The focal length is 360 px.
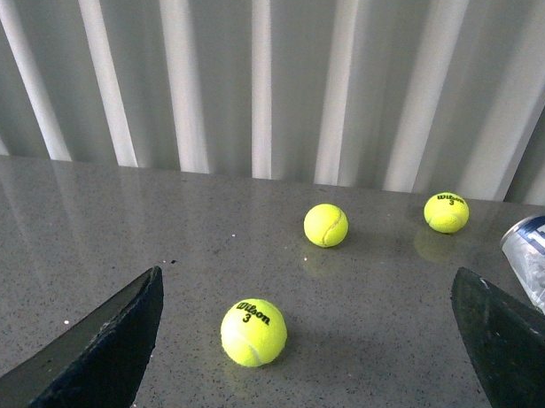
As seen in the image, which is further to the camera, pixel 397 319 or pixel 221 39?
pixel 221 39

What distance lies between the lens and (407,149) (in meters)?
0.660

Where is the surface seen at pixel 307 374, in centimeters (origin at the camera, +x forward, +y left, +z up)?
(35.4, -3.5, -17.3)

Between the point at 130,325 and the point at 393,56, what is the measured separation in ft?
2.034

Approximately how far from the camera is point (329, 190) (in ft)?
2.300

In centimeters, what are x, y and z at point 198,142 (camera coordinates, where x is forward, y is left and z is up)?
(69.7, 14.5, 12.0)

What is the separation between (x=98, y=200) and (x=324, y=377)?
48.9cm

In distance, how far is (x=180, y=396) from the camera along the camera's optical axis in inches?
12.94

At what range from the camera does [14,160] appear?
0.748 meters

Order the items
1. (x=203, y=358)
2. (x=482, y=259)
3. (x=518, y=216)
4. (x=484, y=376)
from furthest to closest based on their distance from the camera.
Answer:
1. (x=518, y=216)
2. (x=482, y=259)
3. (x=203, y=358)
4. (x=484, y=376)

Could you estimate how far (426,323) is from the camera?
41.4 cm

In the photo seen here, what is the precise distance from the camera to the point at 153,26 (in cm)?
60.3

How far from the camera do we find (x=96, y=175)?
0.707 metres

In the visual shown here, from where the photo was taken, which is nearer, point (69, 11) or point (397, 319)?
point (397, 319)

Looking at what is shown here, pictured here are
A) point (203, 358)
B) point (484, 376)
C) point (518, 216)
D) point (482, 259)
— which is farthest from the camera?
point (518, 216)

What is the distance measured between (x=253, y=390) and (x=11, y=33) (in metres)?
0.712

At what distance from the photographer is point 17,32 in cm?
62.0

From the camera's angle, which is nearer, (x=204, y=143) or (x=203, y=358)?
(x=203, y=358)

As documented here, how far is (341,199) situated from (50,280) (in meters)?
0.485

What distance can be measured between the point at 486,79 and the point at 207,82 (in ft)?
1.563

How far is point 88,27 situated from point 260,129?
0.340 meters

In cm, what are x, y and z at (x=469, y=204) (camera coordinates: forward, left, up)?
(68.9, -38.6, 0.0)

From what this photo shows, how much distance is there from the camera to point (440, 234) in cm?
59.4
